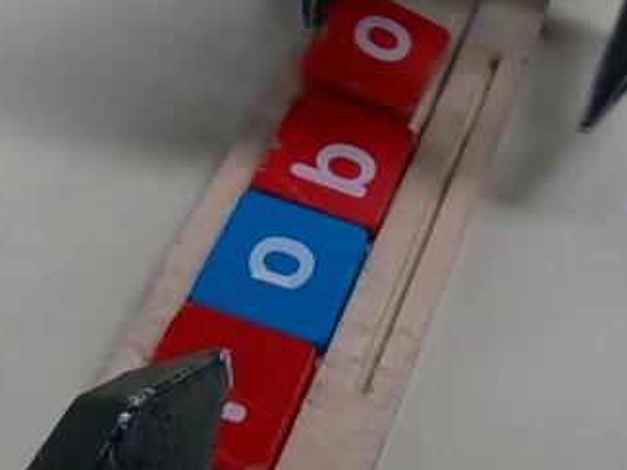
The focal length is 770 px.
Range to the spot at column 191, row 112?
Options: 19.5 centimeters | 11.1 centimeters | 6.3 centimeters
-> 19.5 centimeters
camera to the spot at column 328, row 378 distance pls
Options: 29.0 centimeters | 16.0 centimeters
-> 16.0 centimeters
Taking the spot at column 263, row 324 as the closer one, how much farther is the spot at column 390, row 143?
-> 2.5 centimeters
what is distance of the spot at column 386, row 66 to the camera
Options: 28.0 centimeters | 19.2 centimeters
-> 19.2 centimeters
how far away is the spot at column 263, row 324 from the spot at column 390, row 143
Options: 10.3 centimeters | 1.7 centimeters | 3.1 centimeters | 5.6 centimeters
-> 5.6 centimeters
